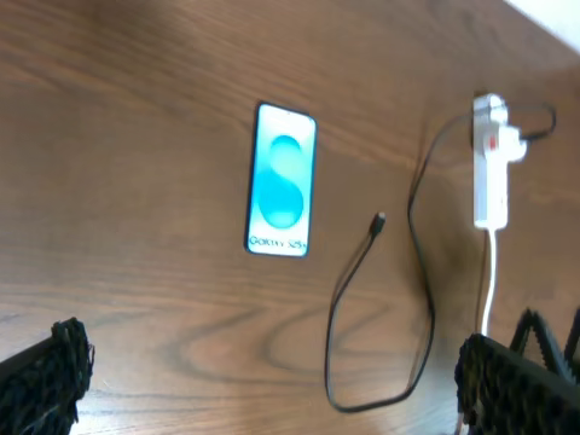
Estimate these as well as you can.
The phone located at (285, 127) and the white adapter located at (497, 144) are 35 cm apart.
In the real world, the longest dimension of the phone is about 16 cm.
